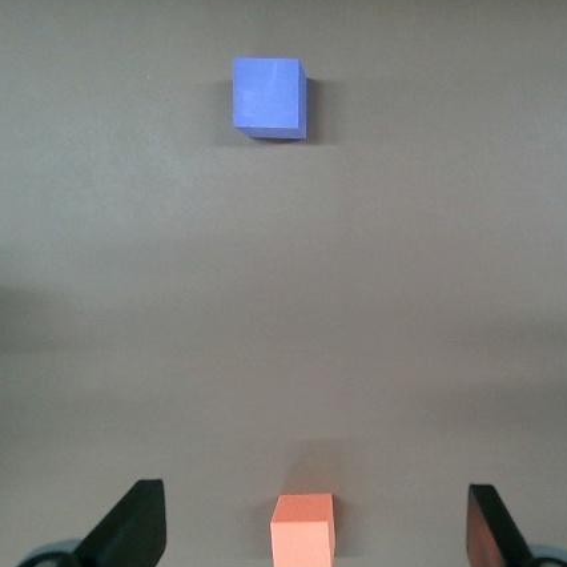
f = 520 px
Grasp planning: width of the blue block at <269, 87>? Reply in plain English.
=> Width-wise, the blue block at <269, 87> comes in at 6.4 cm.
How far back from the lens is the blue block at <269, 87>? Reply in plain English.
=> The depth of the blue block at <269, 87> is 45.5 cm.
